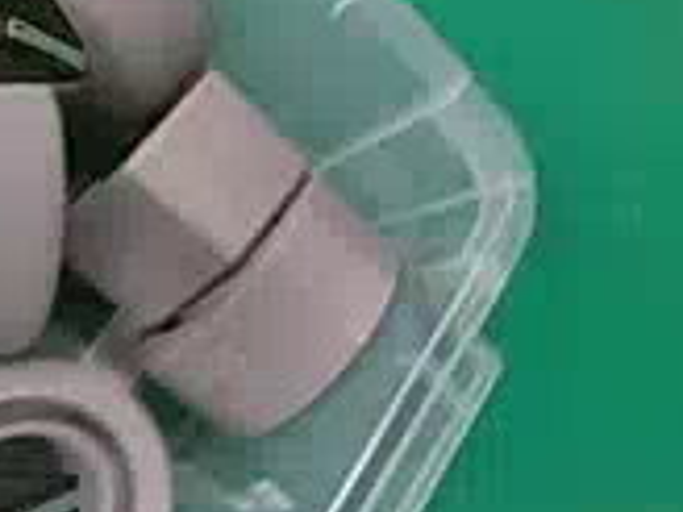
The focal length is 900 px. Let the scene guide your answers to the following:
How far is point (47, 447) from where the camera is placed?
33.8 centimetres

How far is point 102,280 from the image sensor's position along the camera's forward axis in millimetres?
335

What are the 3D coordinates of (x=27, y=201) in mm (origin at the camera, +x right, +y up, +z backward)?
(-92, 16, -283)

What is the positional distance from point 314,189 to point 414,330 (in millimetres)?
67

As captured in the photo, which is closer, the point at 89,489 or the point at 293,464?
the point at 293,464

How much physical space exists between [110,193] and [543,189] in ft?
0.933

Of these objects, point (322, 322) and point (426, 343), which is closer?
point (426, 343)

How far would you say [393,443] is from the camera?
28.8 centimetres

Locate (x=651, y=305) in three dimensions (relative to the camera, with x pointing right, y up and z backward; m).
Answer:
(0.196, -0.032, -0.548)

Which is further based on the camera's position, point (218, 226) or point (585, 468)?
point (585, 468)

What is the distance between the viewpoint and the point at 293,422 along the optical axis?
33.2cm

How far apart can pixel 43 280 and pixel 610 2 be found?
426mm

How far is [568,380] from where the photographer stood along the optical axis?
1.663 ft

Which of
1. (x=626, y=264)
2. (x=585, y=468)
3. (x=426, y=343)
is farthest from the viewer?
(x=626, y=264)

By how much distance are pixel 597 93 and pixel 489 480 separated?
0.828 ft

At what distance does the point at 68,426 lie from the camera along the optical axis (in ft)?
1.066

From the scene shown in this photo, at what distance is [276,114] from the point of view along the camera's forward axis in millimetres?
376

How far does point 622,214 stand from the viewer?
548mm

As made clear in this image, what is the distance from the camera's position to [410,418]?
0.958 feet

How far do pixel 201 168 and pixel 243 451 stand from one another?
4.21 inches

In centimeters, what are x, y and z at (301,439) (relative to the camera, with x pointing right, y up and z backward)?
(-1.3, -6.4, -31.8)

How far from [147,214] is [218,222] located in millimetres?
23

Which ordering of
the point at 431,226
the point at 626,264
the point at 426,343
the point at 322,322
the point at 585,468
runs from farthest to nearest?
the point at 626,264 → the point at 585,468 → the point at 431,226 → the point at 322,322 → the point at 426,343
